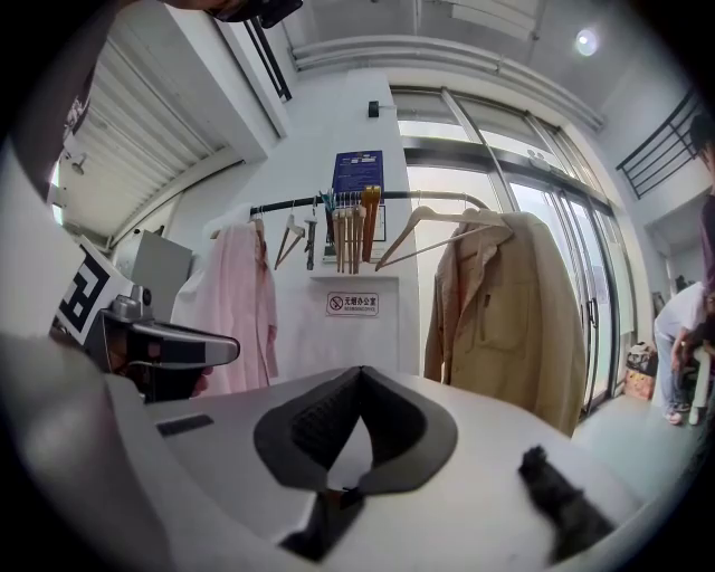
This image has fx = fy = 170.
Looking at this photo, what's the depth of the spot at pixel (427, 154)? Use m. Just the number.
1.257

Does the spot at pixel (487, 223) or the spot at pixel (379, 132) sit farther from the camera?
spot at pixel (379, 132)

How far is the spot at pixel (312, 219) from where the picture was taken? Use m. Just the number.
0.337

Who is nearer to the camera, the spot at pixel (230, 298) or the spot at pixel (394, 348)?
spot at pixel (230, 298)

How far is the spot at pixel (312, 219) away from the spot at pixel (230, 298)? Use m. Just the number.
0.268

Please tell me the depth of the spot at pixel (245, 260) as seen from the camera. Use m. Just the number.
0.425

